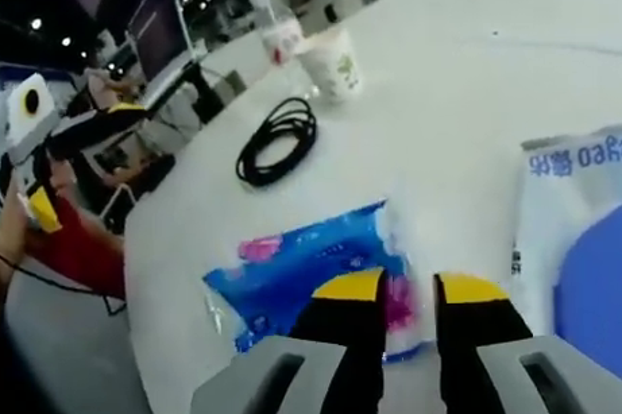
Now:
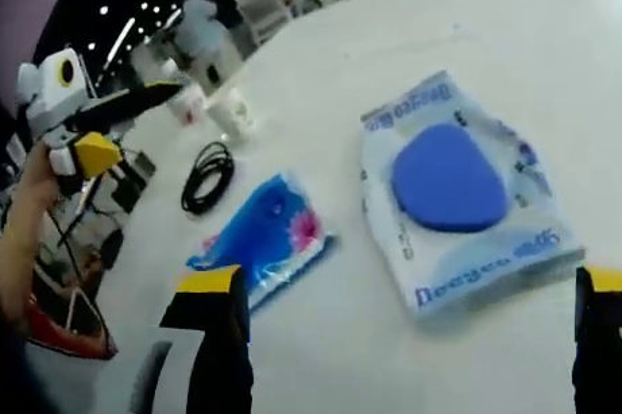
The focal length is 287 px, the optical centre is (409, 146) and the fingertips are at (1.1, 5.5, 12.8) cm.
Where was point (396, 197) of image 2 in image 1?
[555, 317]
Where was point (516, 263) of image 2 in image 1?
out of view
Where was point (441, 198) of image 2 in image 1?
[619, 340]
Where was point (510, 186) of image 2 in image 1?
out of view
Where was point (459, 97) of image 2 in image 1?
out of view
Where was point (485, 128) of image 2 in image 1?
out of view
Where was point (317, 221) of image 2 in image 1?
[419, 300]
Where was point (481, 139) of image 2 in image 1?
out of view
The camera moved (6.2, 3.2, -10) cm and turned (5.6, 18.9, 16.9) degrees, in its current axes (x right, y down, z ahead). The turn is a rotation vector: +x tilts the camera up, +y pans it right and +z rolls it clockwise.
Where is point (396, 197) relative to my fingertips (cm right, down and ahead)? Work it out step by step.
Match in image 1: (555, 317)
Lens distortion: too large to triangulate
Estimated depth ≈ 20.9 cm
Right of the camera = (x - centre x) * depth / focal length = (396 - 409) * 20.9 / 287 = -0.9 cm
Down from the camera = (y - centre y) * depth / focal length = (197 - 146) * 20.9 / 287 = 3.7 cm
From the fingertips = (right, down, depth) - fingertips = (-0.9, 3.7, 20.9) - (1.1, 5.5, 12.8) = (-2.0, -1.8, 8.1) cm
Would the fingertips close on that exact spot? no
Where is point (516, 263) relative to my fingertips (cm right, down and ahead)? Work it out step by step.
Match in image 1: out of view, so can't triangulate
Estimated depth ≈ 13.5 cm
Right of the camera ≈ 5.6 cm
Down from the camera ≈ 6.2 cm
From the fingertips = (right, down, depth) - fingertips = (5.6, 6.2, 13.5) - (1.1, 5.5, 12.8) = (4.5, 0.7, 0.7) cm
Would the fingertips close on that exact spot? maybe
